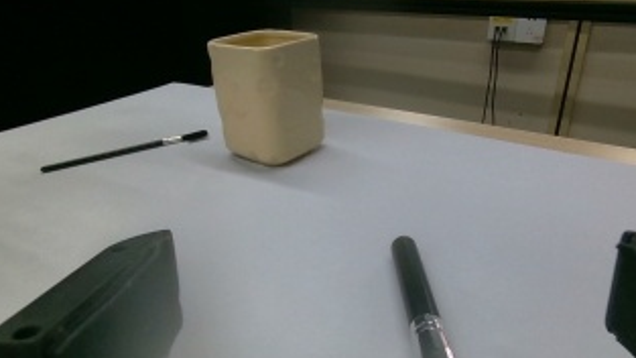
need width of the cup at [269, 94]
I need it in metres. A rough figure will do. 0.10m.
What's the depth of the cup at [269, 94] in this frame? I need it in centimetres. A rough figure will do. 38cm.
